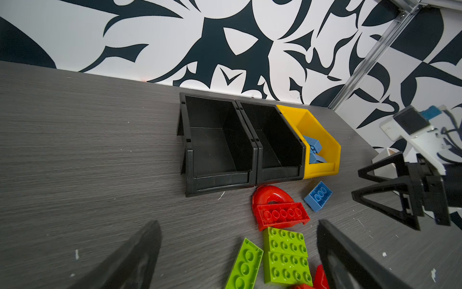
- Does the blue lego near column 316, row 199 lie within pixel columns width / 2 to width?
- yes
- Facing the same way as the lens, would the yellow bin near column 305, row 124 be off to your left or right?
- right
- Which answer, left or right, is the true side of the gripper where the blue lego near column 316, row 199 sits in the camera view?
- right
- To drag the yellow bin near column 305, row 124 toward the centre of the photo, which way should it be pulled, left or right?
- left
